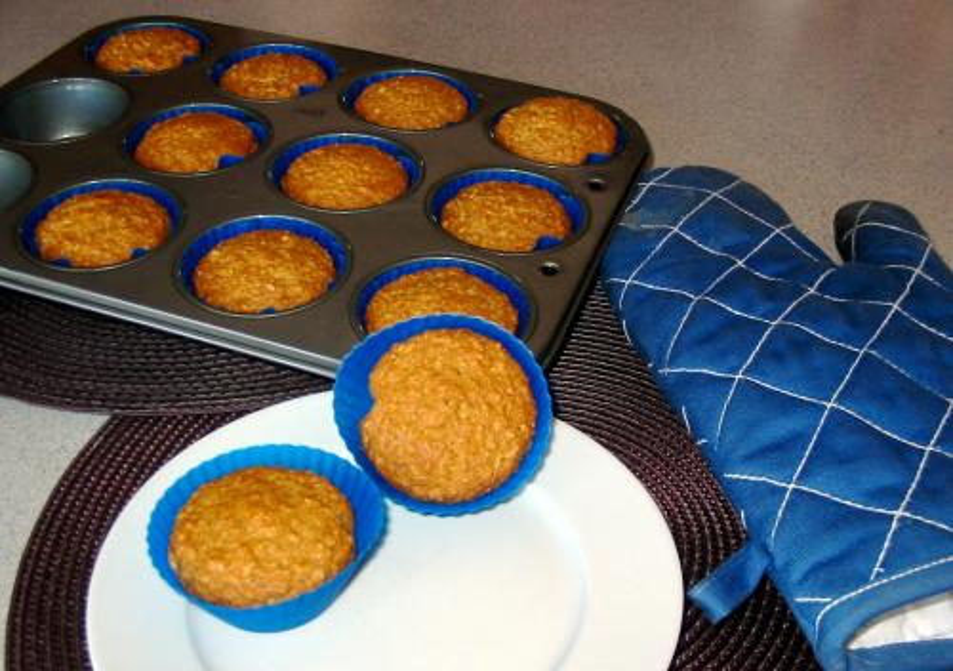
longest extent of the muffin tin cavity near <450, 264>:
61 millimetres
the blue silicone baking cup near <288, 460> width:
72 millimetres
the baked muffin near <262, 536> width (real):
54 millimetres
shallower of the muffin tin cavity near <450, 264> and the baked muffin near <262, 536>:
The baked muffin
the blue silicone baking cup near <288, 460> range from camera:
457 millimetres
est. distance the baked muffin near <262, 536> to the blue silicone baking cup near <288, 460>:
37 millimetres
